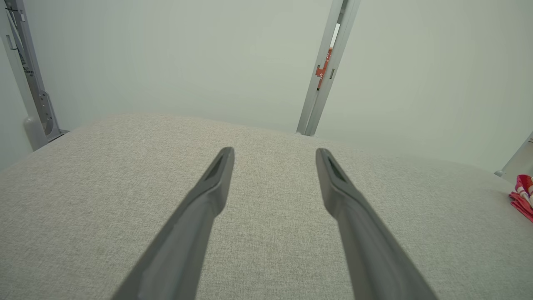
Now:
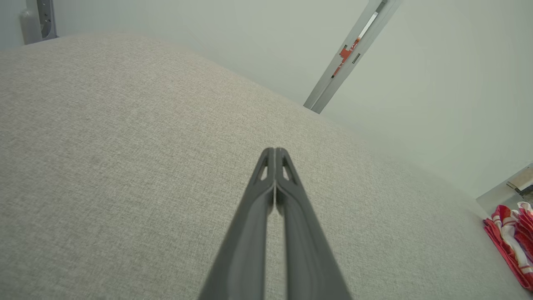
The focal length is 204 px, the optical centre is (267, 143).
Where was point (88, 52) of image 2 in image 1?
[83, 146]
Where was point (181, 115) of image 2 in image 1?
[174, 182]
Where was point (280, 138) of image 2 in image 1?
[272, 175]
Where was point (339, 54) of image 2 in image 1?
[315, 74]
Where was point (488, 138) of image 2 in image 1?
[488, 108]
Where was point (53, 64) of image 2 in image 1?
[54, 167]
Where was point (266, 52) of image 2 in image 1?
[248, 91]
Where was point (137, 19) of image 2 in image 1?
[127, 96]
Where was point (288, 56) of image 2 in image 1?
[268, 89]
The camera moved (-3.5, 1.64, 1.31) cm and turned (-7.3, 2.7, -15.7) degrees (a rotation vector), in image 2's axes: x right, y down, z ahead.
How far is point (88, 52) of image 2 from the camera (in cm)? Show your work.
In image 1: (83, 146)
Lens distortion: too large to triangulate
Estimated depth ≈ 27.8 cm
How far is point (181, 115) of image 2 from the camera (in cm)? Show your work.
In image 1: (174, 182)
Lens distortion: small
Corrected for the turn = (174, 182) rotated by (7.3, -2.7, 15.7) degrees = (159, 128)
Parallax in x = 159 - 181 = -22 px
Pixels from centre = 159 - 267 = -108 px
Depth = (focal length × move right - pixels from centre × move ahead) / parallax = (204 × (-3.5) - (-108) × 1.31) / (-22) = (-714 - (-141.48)) / (-22) = -572.52 / (-22) = 26.0 cm
